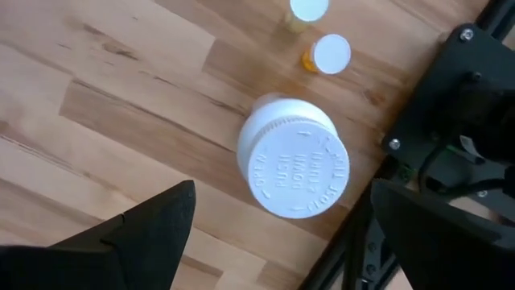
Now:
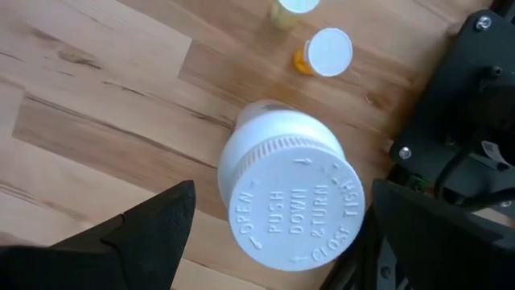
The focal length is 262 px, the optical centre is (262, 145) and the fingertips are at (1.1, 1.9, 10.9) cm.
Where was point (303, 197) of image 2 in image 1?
[304, 161]
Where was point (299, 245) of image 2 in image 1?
[298, 198]
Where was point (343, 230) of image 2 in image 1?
[332, 188]
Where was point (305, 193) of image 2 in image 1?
[305, 158]
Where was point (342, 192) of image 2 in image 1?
[332, 159]
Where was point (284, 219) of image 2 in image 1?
[288, 177]
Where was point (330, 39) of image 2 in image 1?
[332, 43]
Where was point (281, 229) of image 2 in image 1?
[285, 184]
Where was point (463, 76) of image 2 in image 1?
[448, 80]
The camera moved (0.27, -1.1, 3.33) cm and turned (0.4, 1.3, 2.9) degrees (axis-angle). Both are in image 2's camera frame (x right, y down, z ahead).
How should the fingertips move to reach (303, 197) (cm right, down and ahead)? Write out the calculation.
Match in image 1: (304, 161)
Lens distortion: small
Without the rotation = (304, 161) rotated by (-0.4, -1.3, -2.9) degrees = (299, 161)
Disparity in y = 161 - 197 = -36 px
Pixels from centre = 161 - 145 = 16 px
Depth = (focal length × move down - pixels from centre × move ahead) / disparity = (262 × (-1.1) - 16 × 3.33) / (-36) = (-288.2 - 53.28) / (-36) = -341.48 / (-36) = 9.5 cm
Right of the camera = (x - centre x) × depth / focal length = (303 - 262) × 9.5 / 262 = 1.5 cm
Down from the camera = (y - centre y) × depth / focal length = (197 - 145) × 9.5 / 262 = 1.9 cm
Offset = (right, down, depth) - fingertips = (1.5, 1.9, 9.5) - (1.1, 1.9, 10.9) = (0.4, 0.0, -1.4) cm
Between the fingers? yes
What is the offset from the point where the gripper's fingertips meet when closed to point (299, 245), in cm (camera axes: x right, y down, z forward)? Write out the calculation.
Match in image 1: (298, 198)
Lens distortion: small
Without the rotation = (298, 198) rotated by (-0.4, -1.3, -2.9) degrees = (295, 198)
Disparity in y = 198 - 245 = -47 px
Pixels from centre = 198 - 145 = 53 px
Depth = (focal length × move down - pixels from centre × move ahead) / disparity = (262 × (-1.1) - 53 × 3.33) / (-47) = (-288.2 - 176.49) / (-47) = -464.69 / (-47) = 9.9 cm
Right of the camera = (x - centre x) × depth / focal length = (299 - 262) × 9.9 / 262 = 1.4 cm
Down from the camera = (y - centre y) × depth / focal length = (245 - 145) × 9.9 / 262 = 3.8 cm
Offset = (right, down, depth) - fingertips = (1.4, 3.8, 9.9) - (1.1, 1.9, 10.9) = (0.3, 1.9, -1.0) cm
Between the fingers? maybe
